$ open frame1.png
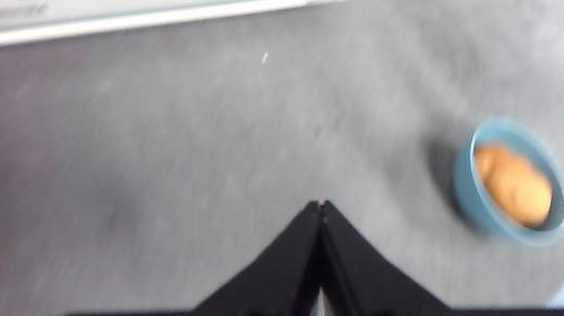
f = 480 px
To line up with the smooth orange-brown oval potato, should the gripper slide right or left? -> Right.
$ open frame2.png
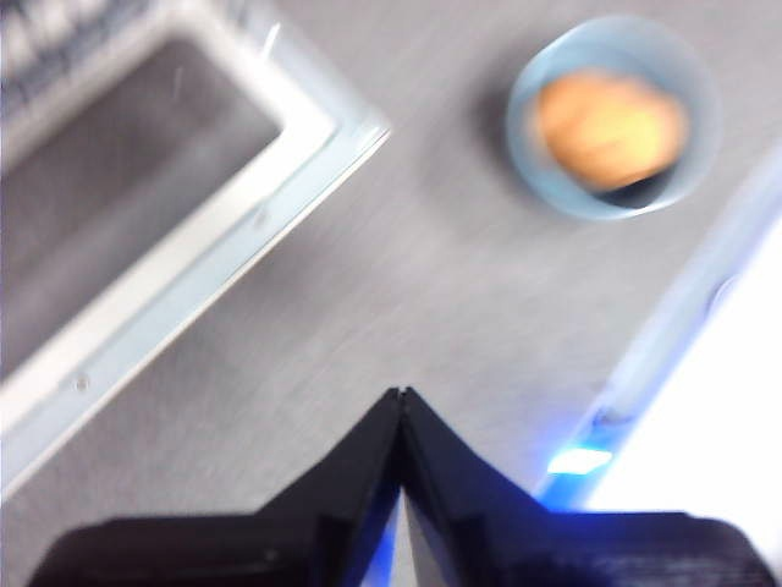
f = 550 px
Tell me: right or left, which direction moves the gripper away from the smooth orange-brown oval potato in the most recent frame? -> Left.
